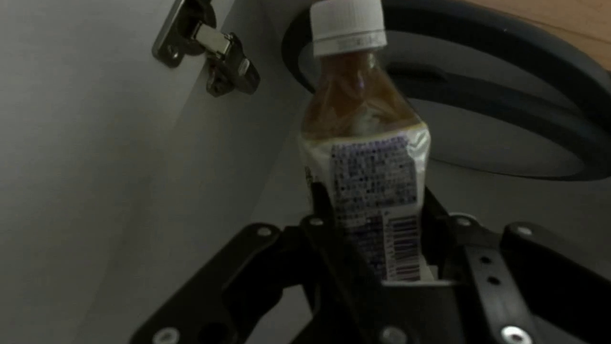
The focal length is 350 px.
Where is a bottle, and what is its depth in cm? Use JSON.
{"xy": [363, 140], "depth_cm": 13.7}
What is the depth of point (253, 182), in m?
0.45
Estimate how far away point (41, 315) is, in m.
0.20
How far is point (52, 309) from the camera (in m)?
0.21
